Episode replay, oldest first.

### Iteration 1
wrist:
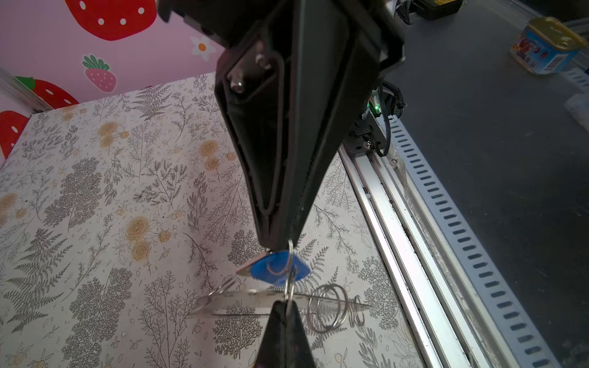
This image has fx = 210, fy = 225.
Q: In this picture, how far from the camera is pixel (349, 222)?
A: 12.5 in
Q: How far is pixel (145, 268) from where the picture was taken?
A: 12.4 in
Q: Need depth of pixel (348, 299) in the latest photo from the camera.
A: 10.6 in
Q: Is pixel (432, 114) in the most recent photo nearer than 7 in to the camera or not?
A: no

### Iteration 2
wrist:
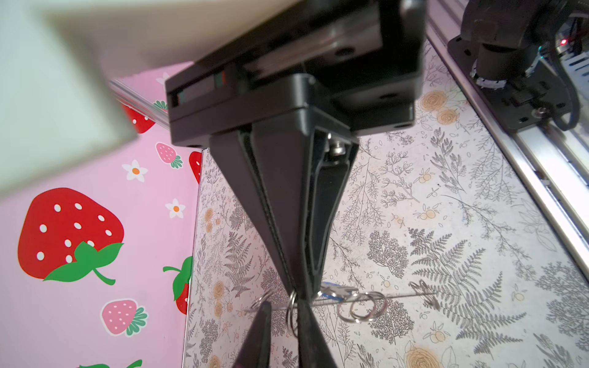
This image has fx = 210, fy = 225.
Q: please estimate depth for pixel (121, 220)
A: 20.9 in
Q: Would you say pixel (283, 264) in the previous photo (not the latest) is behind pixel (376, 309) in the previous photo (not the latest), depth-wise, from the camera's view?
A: no

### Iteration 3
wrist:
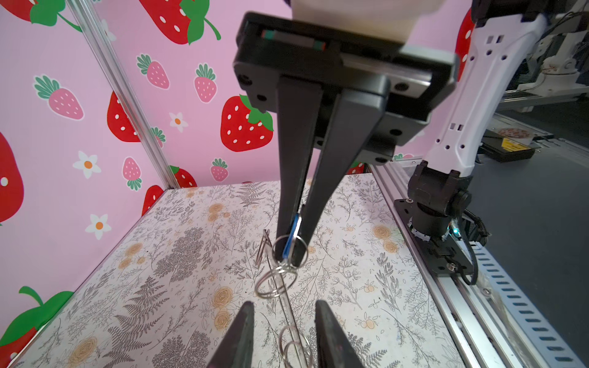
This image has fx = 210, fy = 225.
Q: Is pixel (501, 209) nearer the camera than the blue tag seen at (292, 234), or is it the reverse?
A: the blue tag seen at (292, 234)
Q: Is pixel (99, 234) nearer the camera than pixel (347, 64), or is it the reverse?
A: pixel (347, 64)
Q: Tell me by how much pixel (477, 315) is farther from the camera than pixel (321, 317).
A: 9.3 in

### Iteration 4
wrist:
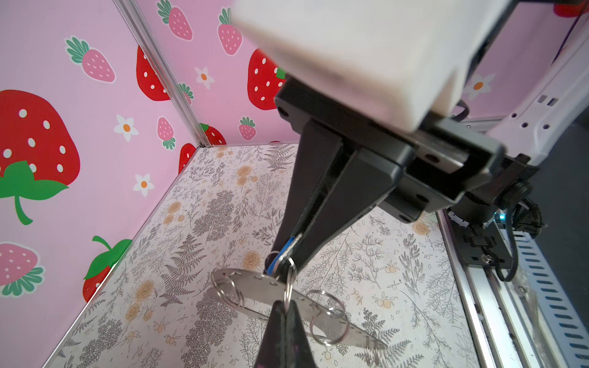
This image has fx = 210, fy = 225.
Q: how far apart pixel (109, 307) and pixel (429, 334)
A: 23.8 in
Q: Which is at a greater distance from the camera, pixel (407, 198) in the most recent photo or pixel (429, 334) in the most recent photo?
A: pixel (429, 334) in the most recent photo
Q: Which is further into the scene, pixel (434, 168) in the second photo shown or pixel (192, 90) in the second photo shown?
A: pixel (434, 168) in the second photo shown
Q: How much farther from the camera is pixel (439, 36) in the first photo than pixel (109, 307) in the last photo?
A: 2.6 in
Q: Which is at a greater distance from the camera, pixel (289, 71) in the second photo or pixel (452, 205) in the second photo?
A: pixel (452, 205) in the second photo
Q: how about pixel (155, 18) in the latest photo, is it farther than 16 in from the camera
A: yes
